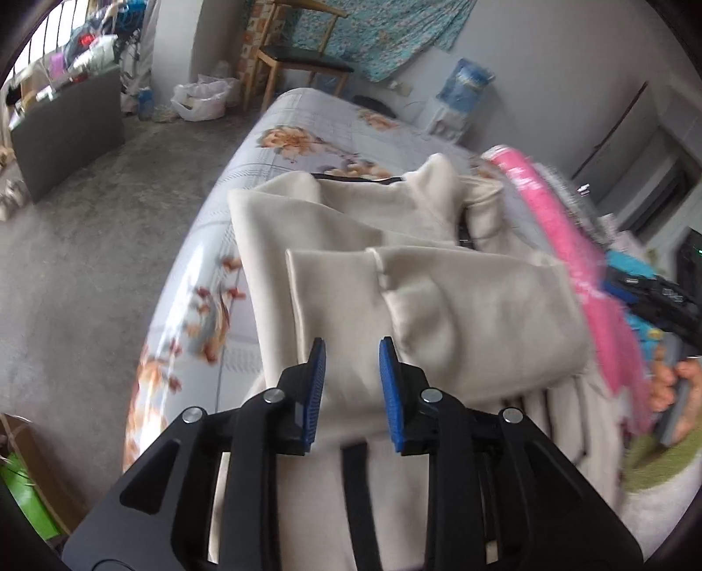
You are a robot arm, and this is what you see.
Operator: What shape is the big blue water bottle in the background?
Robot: Roughly cylindrical
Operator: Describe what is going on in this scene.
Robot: A black gripper with blue pads is positioned in front of a cream garment laid over a surface with a floral cover. A hand at the right holds another black device. Behind them is a room with a concrete floor, a wooden chair, a plastic bag and a large blue water bottle.
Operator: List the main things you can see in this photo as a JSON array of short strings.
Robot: ["cream garment", "floral-patterned sheet", "black gripper jaws with blue pads", "wooden chair", "white plastic bag", "large blue water bottle", "teal patterned cloth", "bright pink item", "hand holding a black device", "concrete floor"]
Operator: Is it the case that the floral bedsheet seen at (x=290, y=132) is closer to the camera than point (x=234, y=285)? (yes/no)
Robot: no
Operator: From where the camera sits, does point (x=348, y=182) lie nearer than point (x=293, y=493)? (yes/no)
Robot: no
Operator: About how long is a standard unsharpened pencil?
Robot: A standard unsharpened pencil is about 19 centimetres (7.5 inches) long.
